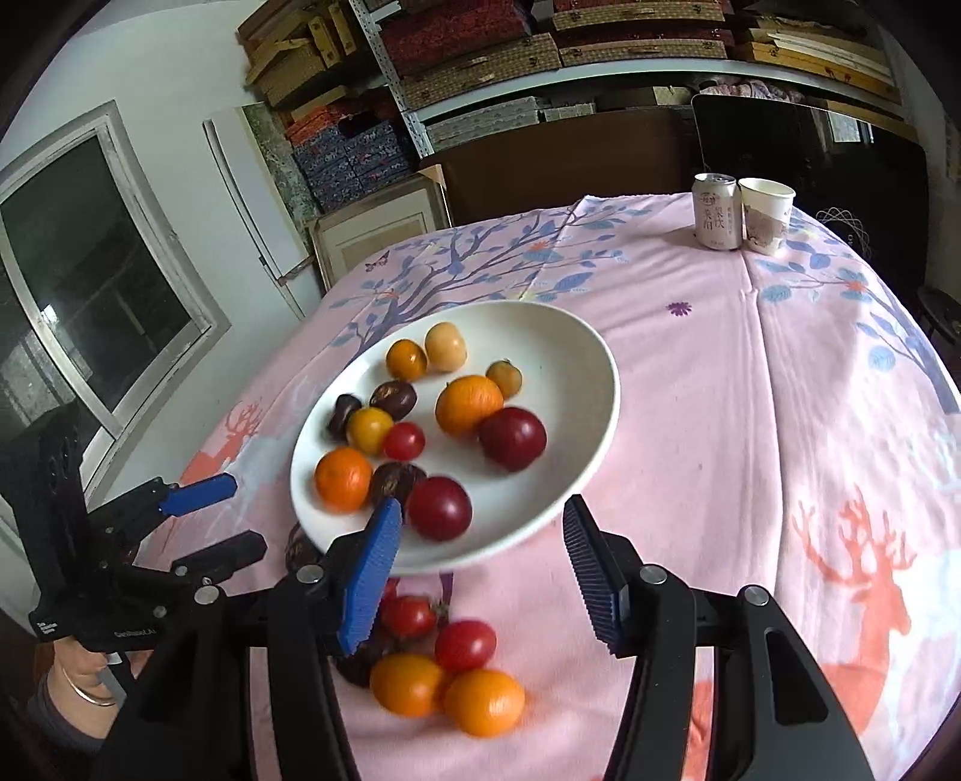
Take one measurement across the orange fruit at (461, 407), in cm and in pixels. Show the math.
Physical size ≈ 4.6 cm
Edges: (440, 426), (492, 380)
Apparent size = √((492 − 440)² + (426 − 380)²) = 69 px
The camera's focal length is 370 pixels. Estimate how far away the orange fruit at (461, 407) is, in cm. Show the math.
Depth = focal length × physical size / apparent size = 370 × 4.6 / 69 = 24.7 cm
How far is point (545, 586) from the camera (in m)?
0.18
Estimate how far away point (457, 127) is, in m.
1.01
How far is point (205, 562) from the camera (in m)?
0.13
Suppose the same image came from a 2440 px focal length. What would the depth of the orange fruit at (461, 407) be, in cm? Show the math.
Depth = focal length × physical size / apparent size = 2440 × 4.6 / 69 = 162.7 cm
